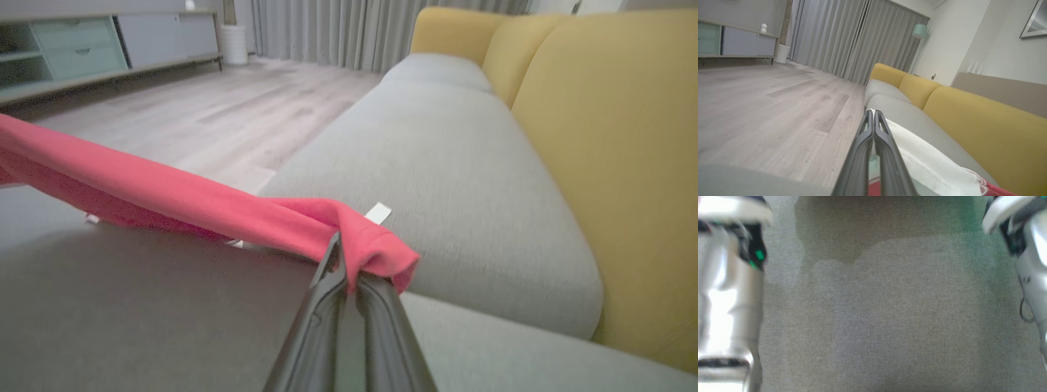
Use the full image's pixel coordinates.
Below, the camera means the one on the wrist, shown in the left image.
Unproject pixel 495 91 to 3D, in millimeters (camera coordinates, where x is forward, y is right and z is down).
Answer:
(1285, 705, -616)

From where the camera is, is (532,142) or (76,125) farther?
(76,125)

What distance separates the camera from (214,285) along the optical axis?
0.759 ft

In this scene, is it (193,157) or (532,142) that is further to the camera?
(193,157)

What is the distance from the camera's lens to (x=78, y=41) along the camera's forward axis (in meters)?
1.431

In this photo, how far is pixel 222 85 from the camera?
2.170m

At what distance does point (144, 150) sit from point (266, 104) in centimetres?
88.2

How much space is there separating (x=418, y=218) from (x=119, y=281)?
348 mm

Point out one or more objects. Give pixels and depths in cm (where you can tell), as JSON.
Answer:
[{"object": "grey sofa seat", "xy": [447, 162], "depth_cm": 50.8}, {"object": "garment", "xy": [179, 196]}, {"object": "small white tag", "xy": [379, 212]}]

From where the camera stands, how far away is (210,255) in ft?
0.845

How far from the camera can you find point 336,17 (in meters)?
2.957

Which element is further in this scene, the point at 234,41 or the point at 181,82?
the point at 234,41

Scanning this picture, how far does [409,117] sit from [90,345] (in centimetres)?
71.0

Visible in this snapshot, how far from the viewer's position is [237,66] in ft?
9.049

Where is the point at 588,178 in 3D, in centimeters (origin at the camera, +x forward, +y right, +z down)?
(49.7, 45.4, -7.5)

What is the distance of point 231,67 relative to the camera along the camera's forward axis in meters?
2.694

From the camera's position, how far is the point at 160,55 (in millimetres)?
1927

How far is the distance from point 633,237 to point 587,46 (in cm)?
58.0
